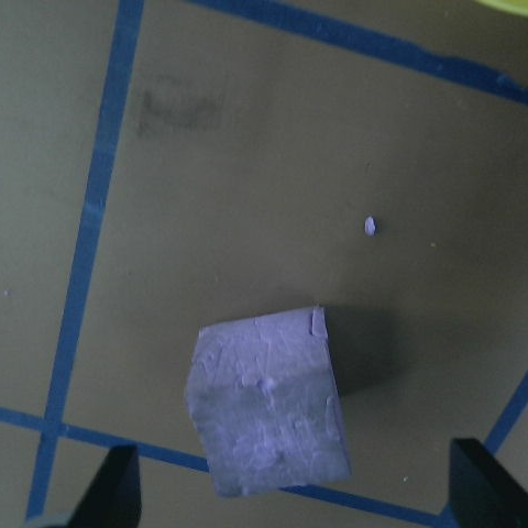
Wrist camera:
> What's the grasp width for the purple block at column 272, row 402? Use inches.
2.6in
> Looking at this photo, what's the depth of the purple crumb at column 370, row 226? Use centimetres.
24.4cm
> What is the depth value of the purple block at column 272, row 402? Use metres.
0.221m
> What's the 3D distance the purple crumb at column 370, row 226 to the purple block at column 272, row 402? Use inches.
3.7in
